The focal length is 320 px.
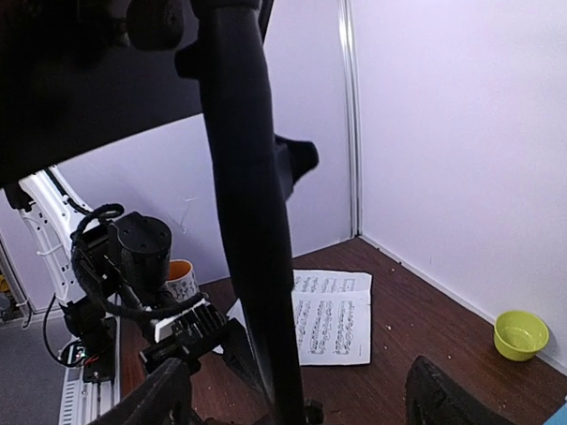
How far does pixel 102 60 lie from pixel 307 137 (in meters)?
0.784

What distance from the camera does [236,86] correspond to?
0.075m

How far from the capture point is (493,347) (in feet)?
1.551

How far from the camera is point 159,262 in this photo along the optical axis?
0.298 m

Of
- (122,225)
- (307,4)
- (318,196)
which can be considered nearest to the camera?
(122,225)

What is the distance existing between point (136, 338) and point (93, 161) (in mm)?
412

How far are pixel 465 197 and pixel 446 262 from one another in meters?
0.170

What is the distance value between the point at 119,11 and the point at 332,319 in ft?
2.079

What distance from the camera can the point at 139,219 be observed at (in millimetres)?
313

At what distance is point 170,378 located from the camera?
8.0 cm

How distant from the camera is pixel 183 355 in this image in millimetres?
280

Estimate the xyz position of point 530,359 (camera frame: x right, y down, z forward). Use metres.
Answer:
(0.455, 0.275, 0.420)

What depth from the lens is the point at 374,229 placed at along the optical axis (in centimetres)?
91.9

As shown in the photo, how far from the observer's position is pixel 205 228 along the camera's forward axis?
0.806m

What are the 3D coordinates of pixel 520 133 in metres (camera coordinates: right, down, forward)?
(0.413, -0.137, 0.436)

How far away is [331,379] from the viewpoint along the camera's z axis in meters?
0.487

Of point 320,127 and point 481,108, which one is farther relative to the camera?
point 320,127

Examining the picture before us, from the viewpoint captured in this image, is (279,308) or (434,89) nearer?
(279,308)

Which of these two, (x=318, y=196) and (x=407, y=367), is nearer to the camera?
(x=407, y=367)

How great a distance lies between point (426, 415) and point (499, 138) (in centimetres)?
57.4

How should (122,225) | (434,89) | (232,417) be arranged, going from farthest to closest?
(434,89) → (232,417) → (122,225)

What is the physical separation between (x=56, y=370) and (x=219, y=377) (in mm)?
364

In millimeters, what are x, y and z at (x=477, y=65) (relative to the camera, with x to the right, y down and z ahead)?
(366, -279, 479)
